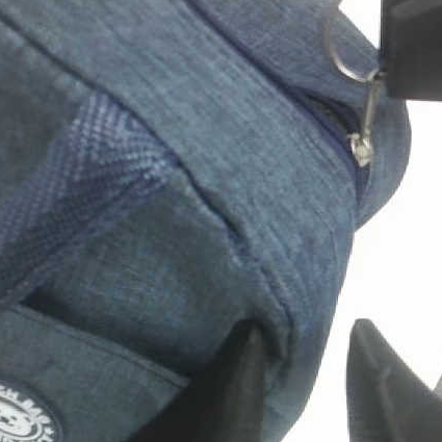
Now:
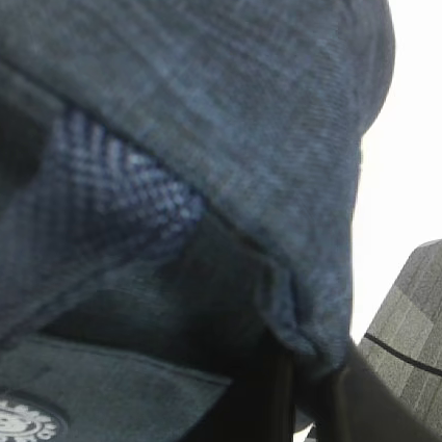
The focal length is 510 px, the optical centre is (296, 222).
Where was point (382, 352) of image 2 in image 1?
hidden
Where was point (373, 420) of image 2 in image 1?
on the gripper
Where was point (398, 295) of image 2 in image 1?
out of view
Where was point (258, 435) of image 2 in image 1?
on the gripper
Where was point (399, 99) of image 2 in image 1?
out of view
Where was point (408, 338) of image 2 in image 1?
out of view
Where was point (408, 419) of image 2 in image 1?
on the gripper
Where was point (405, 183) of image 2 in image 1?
out of view
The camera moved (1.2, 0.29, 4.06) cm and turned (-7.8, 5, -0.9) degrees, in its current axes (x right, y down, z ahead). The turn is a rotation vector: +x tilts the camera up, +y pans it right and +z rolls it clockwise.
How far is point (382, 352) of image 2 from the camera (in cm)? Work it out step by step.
Match in image 1: hidden, so can't triangulate
Estimated depth ≈ 125.7 cm
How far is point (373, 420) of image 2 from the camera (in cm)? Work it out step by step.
Match in image 1: it moves with the camera, so can't triangulate
Estimated depth ≈ 7.6 cm
